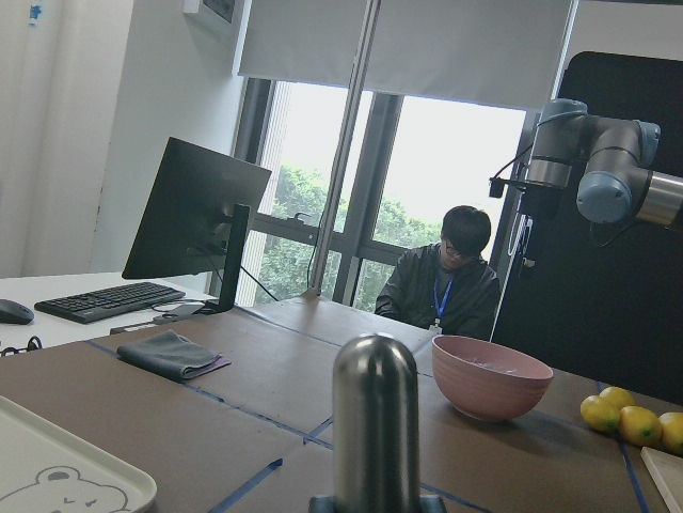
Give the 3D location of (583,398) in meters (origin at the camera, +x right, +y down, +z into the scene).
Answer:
(0.505, 0.290, 1.038)

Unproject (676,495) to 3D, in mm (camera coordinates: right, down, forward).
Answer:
(431, 305, 636)

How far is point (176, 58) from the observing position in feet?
7.98

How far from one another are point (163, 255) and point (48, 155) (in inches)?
61.54

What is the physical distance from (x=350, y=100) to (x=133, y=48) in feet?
4.29

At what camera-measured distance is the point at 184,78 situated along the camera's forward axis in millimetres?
2509

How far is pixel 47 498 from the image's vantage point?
40.5 cm

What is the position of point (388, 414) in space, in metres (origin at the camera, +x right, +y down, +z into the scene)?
(0.013, 0.042, 0.136)

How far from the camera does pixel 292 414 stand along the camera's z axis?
2.184 feet

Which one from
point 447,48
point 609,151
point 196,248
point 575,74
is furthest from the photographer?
point 447,48

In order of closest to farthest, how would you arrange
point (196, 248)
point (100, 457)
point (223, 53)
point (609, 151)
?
point (100, 457) < point (609, 151) < point (196, 248) < point (223, 53)

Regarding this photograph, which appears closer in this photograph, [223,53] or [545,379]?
[545,379]

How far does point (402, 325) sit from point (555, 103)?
69.8cm

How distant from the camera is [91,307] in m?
1.21

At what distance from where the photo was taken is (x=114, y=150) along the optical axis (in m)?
2.22

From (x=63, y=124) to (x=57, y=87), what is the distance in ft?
0.56

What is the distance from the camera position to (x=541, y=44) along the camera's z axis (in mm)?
2300

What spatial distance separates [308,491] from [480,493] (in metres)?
0.21

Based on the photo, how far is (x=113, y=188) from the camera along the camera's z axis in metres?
2.26

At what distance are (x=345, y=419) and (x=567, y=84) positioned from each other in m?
2.43

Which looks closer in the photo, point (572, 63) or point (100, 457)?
point (100, 457)

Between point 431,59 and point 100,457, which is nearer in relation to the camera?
point 100,457

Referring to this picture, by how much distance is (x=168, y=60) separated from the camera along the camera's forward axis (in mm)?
2386
